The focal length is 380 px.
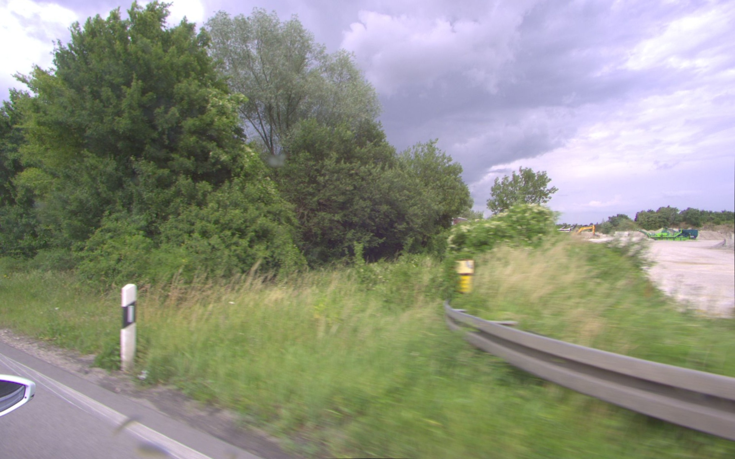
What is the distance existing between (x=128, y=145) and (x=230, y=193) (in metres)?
3.31

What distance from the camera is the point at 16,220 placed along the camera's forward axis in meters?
20.2

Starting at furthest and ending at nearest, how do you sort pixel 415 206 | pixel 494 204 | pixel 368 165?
1. pixel 494 204
2. pixel 415 206
3. pixel 368 165

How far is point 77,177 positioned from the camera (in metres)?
13.4

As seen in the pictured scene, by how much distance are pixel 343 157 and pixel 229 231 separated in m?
9.53

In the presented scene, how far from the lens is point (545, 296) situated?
470cm

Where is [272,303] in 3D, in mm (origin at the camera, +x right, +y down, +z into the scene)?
(-1737, 1169, 6828)

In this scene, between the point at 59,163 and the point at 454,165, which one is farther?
the point at 454,165

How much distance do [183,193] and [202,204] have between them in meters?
0.70

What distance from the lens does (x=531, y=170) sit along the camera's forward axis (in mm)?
42577

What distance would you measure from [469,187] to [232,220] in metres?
25.3

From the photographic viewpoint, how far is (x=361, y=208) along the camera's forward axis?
18.3m

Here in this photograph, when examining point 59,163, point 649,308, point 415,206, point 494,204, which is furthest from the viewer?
point 494,204

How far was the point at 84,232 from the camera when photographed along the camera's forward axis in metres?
11.4

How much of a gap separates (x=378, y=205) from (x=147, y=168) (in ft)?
37.4

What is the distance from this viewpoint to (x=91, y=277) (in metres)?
12.1

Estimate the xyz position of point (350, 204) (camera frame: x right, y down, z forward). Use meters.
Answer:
(-0.93, -1.66, 19.97)

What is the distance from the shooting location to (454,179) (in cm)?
3099

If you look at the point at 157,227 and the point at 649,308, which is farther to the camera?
the point at 157,227

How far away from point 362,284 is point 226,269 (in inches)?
170

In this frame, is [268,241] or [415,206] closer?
[268,241]

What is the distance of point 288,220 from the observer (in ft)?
51.9

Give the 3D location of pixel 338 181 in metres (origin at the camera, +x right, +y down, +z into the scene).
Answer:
(-1.41, -2.49, 17.80)
